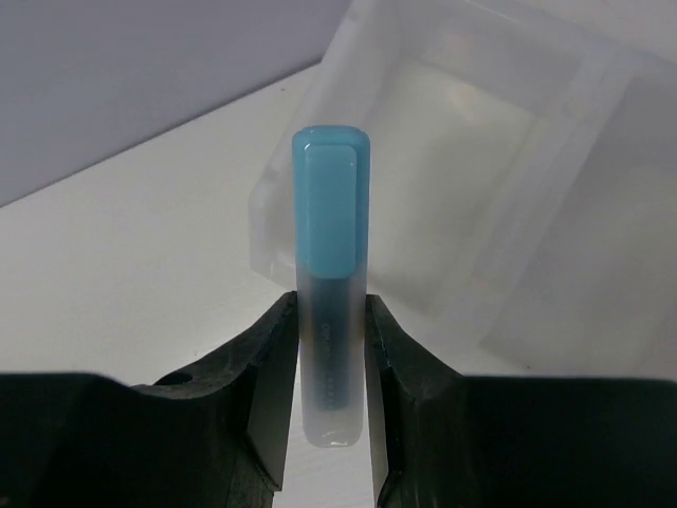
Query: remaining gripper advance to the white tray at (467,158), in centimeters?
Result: ~13.2 centimeters.
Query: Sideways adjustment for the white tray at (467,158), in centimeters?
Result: Right by 8.0 centimeters.
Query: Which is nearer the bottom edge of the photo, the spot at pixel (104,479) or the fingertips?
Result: The spot at pixel (104,479).
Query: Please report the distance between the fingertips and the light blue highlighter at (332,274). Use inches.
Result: ~1.0 inches.
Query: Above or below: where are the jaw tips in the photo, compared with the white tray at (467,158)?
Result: Below.
